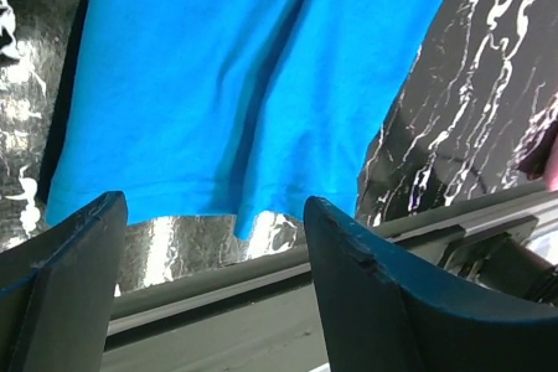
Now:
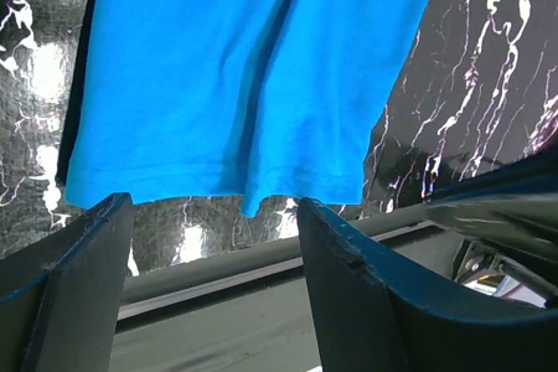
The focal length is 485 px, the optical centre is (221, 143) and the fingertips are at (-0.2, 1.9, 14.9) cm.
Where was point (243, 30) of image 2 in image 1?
[245, 42]
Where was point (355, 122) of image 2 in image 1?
[351, 137]
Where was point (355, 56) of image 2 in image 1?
[357, 71]
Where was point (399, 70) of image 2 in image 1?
[400, 85]
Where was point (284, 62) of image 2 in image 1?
[287, 77]
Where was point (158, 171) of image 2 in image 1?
[147, 191]
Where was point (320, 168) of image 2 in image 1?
[314, 185]
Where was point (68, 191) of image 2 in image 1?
[49, 212]
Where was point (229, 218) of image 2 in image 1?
[217, 235]
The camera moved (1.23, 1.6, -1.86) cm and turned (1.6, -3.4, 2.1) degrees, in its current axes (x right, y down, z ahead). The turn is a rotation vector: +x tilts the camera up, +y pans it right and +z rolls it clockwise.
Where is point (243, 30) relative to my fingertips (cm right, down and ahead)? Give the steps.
In image 1: (245, 42)
Lens distortion: small
Without the rotation = (245, 42) rotated by (-1.6, 3.4, -2.1) degrees = (270, 54)
Shift in x = 270 - 243 = 27 px
Pixels from centre = 270 - 221 = 49 px
Depth = (focal length * move right - pixels from centre * move ahead) / shift = (485 * 1.23 - 49 * (-1.86)) / 27 = (596.55 - (-91.14)) / 27 = 687.69 / 27 = 25.5 cm
Right of the camera = (x - centre x) * depth / focal length = (243 - 221) * 25.5 / 485 = 1.2 cm
Down from the camera = (y - centre y) * depth / focal length = (30 - 143) * 25.5 / 485 = -5.9 cm
From the fingertips = (right, down, depth) - fingertips = (1.2, -5.9, 25.5) - (-0.2, 1.9, 14.9) = (1.4, -7.8, 10.6) cm
Is that point where the fingertips would close? no
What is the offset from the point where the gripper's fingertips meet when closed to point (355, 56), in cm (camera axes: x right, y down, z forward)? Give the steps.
In image 1: (357, 71)
Lens distortion: small
Without the rotation = (357, 71) rotated by (-1.6, 3.4, -2.1) degrees = (385, 78)
Shift in x = 385 - 355 = 30 px
Pixels from centre = 385 - 221 = 164 px
Depth = (focal length * move right - pixels from centre * move ahead) / shift = (485 * 1.23 - 164 * (-1.86)) / 30 = (596.55 - (-305.04)) / 30 = 901.59 / 30 = 30.1 cm
Right of the camera = (x - centre x) * depth / focal length = (355 - 221) * 30.1 / 485 = 8.3 cm
Down from the camera = (y - centre y) * depth / focal length = (56 - 143) * 30.1 / 485 = -5.4 cm
From the fingertips = (right, down, depth) - fingertips = (8.3, -5.4, 30.1) - (-0.2, 1.9, 14.9) = (8.5, -7.3, 15.2) cm
Is that point where the fingertips would close? no
